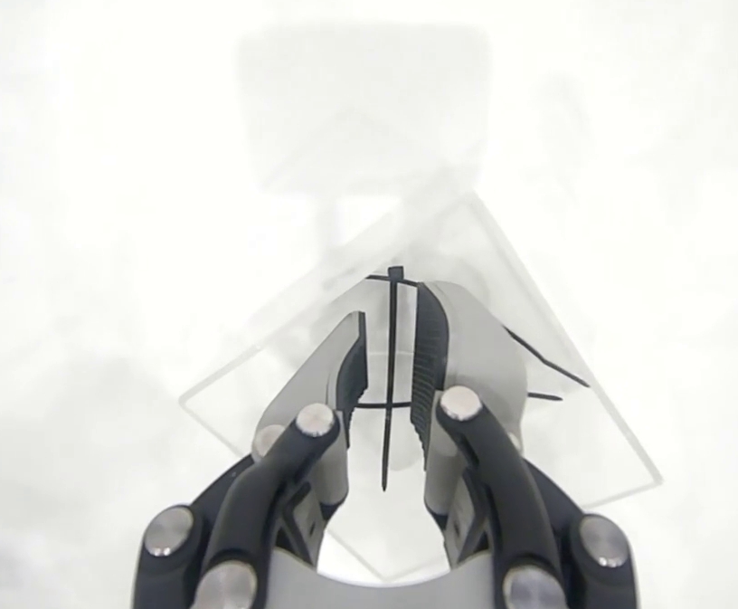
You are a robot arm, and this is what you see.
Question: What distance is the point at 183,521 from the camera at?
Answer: 7.3 centimetres

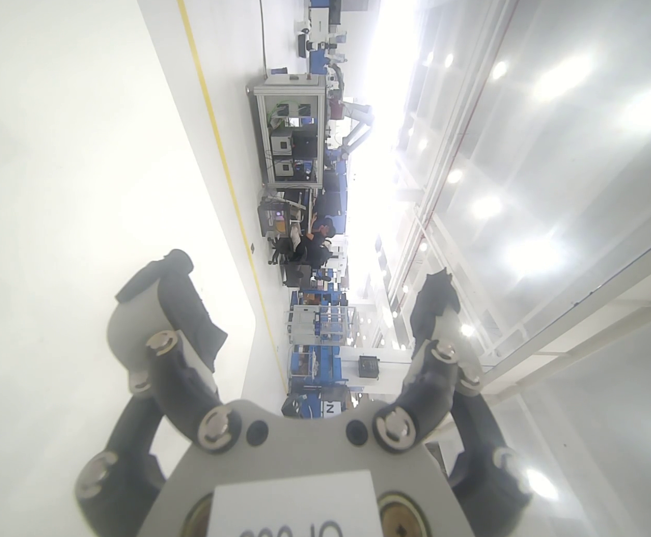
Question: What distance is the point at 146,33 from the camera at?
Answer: 33.6 centimetres

